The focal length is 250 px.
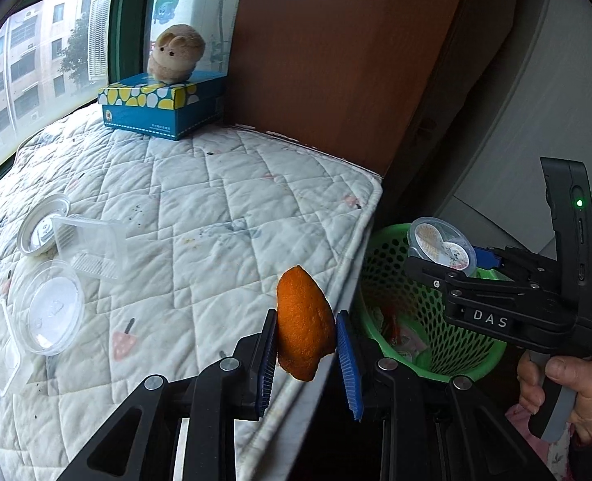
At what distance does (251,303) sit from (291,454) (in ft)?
0.402

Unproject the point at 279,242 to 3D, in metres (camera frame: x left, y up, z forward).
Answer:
(0.016, -0.002, 0.242)

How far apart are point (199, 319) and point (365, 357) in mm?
142

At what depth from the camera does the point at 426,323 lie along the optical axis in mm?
480

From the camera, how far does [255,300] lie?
0.199 m

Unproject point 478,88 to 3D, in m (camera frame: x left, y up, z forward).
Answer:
(-0.475, 0.414, 0.445)

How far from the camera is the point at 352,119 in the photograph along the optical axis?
1.087 ft

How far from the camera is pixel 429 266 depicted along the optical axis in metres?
0.159

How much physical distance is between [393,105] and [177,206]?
303 millimetres

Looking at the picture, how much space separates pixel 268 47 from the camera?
0.293 m

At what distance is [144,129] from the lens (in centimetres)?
34.1

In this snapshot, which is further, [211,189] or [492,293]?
[211,189]

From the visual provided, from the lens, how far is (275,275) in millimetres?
219

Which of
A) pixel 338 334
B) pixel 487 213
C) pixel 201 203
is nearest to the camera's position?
pixel 338 334

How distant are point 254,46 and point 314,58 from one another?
0.321ft

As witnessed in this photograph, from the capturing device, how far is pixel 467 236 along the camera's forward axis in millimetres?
599

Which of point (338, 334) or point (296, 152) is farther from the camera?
point (296, 152)

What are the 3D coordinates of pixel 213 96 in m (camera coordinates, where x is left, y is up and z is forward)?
(0.140, 0.243, 0.360)

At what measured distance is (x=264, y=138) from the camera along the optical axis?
37.7cm

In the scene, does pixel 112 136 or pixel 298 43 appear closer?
pixel 298 43

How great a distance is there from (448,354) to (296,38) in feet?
1.917

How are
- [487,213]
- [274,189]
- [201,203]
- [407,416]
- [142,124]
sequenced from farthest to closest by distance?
[487,213], [142,124], [274,189], [201,203], [407,416]

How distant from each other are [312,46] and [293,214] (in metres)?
0.243
